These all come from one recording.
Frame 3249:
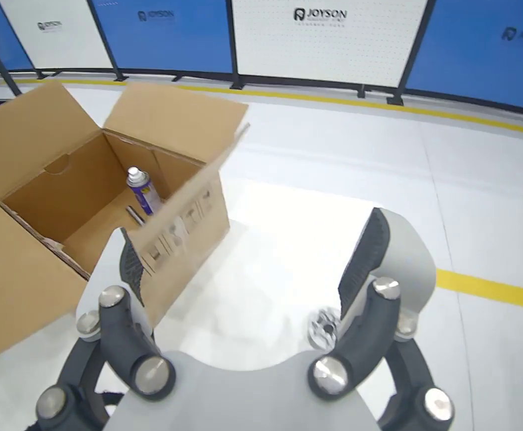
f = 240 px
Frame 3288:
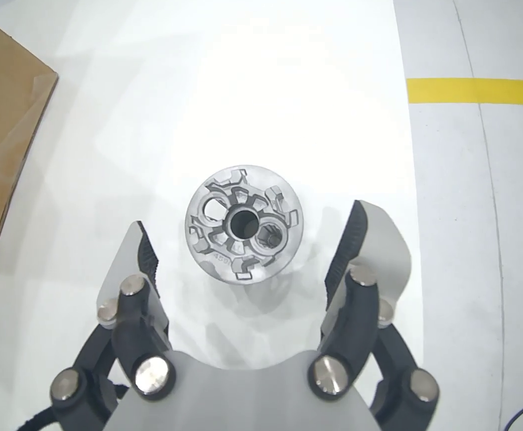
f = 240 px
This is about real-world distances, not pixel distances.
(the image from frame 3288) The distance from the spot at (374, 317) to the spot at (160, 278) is 15.1 centimetres.
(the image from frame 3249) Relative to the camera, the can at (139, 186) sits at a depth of 46.1 centimetres.
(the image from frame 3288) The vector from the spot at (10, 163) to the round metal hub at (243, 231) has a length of 24.1 centimetres.
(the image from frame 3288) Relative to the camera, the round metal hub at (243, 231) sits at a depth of 11.9 centimetres.
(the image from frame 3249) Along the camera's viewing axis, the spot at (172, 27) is 190.9 centimetres out.
